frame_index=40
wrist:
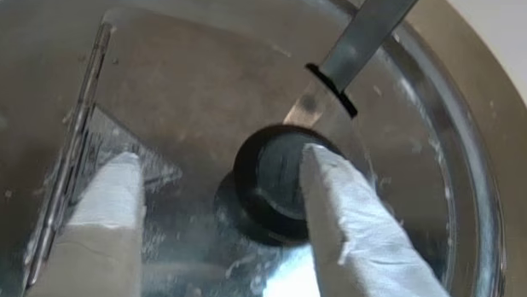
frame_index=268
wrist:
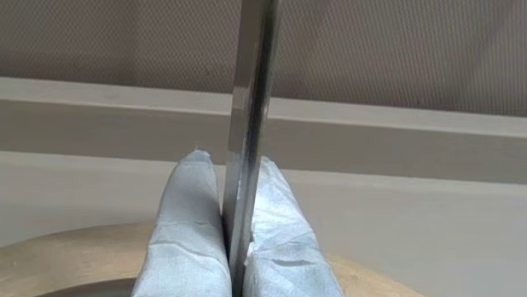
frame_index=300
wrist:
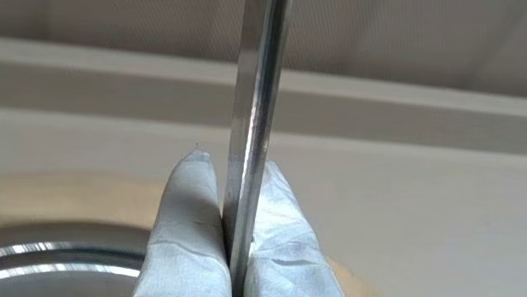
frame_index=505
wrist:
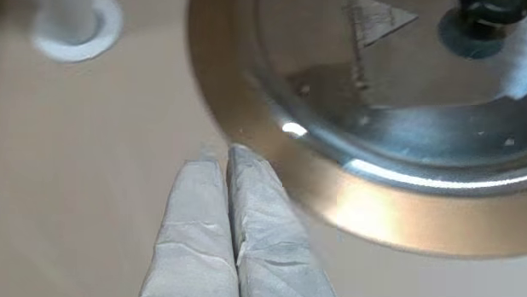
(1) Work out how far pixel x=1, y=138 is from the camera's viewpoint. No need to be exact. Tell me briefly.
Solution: 313 mm, roughly.
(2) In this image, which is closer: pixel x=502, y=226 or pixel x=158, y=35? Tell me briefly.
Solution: Looks like pixel x=502, y=226.
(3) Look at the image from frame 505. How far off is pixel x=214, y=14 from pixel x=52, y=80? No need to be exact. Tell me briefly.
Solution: I'd say 114 mm.
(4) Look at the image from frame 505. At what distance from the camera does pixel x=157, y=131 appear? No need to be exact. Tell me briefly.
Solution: Looks like 328 mm.
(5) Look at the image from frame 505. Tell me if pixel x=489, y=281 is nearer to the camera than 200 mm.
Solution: Nope
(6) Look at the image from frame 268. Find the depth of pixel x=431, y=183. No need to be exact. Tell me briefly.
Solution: 288 mm, roughly.
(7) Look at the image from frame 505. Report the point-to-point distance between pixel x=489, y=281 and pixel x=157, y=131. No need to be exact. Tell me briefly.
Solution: That's roughly 198 mm.
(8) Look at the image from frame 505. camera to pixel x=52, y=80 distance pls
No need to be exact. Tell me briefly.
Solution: It's about 338 mm away.
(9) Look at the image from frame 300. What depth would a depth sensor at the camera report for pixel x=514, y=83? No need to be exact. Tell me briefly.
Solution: Roughly 349 mm from the viewpoint.
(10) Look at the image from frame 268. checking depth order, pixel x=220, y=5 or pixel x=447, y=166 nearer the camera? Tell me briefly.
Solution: Going with pixel x=220, y=5.
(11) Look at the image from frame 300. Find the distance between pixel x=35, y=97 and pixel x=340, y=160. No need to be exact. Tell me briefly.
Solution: It comes to 165 mm.
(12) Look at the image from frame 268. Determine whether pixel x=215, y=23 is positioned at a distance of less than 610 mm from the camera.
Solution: Yep
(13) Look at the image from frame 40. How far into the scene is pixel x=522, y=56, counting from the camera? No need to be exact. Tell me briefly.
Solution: Close to 295 mm.
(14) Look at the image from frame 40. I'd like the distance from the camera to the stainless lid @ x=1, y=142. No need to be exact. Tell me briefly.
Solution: 192 mm or so.
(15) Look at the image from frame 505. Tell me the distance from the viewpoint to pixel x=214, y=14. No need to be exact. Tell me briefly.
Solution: Maybe 373 mm.
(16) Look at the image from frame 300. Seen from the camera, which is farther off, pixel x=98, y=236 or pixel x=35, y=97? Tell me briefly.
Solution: My answer is pixel x=35, y=97.
